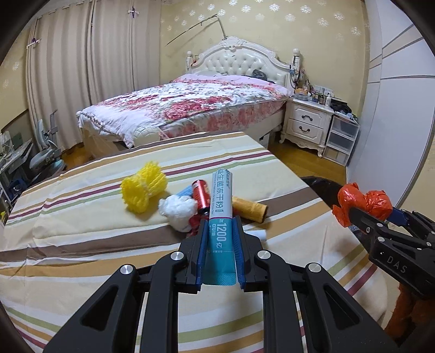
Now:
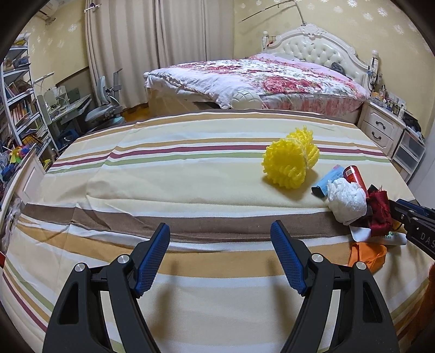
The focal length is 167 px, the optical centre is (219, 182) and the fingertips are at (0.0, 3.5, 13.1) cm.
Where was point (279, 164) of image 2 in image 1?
[128, 196]
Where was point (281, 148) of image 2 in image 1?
[125, 185]
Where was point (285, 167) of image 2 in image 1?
[131, 197]
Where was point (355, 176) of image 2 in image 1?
[200, 188]
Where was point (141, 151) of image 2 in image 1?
[61, 200]
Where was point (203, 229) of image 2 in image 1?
[89, 248]
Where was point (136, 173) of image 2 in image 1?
[59, 217]
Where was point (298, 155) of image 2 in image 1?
[135, 187]
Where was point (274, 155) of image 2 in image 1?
[125, 191]
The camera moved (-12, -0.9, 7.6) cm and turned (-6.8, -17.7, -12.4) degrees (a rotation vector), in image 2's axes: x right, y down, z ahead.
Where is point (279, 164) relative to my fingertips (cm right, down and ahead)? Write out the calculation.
Match in image 1: (128, 196)
Lens distortion: too large to triangulate
Depth by eye ≈ 16.7 cm
Right of the camera ≈ 6.3 cm
Down from the camera ≈ -1.9 cm
From the fingertips = (right, down, depth) − fingertips = (6.3, -1.9, 16.7) − (0.0, 3.5, 13.1) = (6.3, -5.4, 3.6) cm
Would closing now pinch that exact spot? no
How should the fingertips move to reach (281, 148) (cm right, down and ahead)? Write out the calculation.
Match in image 1: (125, 185)
Lens distortion: too large to triangulate
Depth by eye ≈ 16.0 cm
Right of the camera ≈ 6.3 cm
Down from the camera ≈ -3.5 cm
From the fingertips = (right, down, depth) − fingertips = (6.3, -3.5, 16.0) − (0.0, 3.5, 13.1) = (6.3, -7.0, 2.9) cm
Would closing now pinch that exact spot? no
